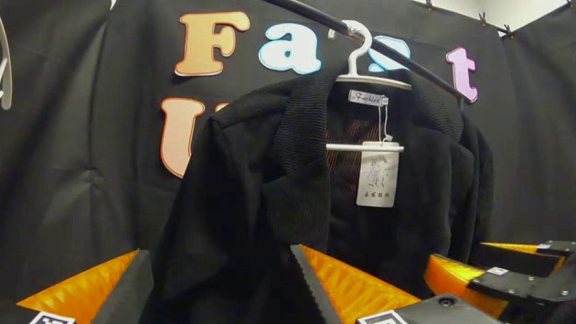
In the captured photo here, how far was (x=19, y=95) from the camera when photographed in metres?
0.510

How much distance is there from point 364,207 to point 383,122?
12.1 centimetres

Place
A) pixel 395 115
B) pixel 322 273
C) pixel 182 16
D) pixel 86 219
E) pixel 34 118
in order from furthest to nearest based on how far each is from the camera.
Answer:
1. pixel 182 16
2. pixel 86 219
3. pixel 34 118
4. pixel 395 115
5. pixel 322 273

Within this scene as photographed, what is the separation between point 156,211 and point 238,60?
2.259ft

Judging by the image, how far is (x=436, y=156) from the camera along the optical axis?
28.6 centimetres

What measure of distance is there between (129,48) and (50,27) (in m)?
0.383

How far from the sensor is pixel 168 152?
0.935 metres

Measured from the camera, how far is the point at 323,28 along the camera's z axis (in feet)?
3.375

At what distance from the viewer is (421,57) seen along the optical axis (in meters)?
1.116

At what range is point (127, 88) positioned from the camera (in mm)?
938

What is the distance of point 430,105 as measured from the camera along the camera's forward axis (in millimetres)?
302

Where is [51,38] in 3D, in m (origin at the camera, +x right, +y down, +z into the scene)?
(-0.702, -0.410, 0.592)

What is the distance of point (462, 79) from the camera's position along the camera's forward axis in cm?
105.3

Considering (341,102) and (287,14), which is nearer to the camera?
(341,102)

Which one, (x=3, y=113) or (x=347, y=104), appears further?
(x=3, y=113)

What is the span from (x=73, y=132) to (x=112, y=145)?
0.160 m

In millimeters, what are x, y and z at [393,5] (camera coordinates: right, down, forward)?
(555, -800, 1148)

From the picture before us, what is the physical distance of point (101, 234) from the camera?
2.781 feet

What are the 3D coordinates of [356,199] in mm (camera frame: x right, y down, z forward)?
(86, 54, 359)

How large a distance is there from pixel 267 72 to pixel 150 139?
50.8 centimetres

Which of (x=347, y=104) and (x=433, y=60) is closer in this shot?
(x=347, y=104)

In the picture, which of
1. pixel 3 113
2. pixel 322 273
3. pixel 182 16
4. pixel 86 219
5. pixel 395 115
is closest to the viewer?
pixel 322 273

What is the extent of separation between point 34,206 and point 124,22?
0.892 m
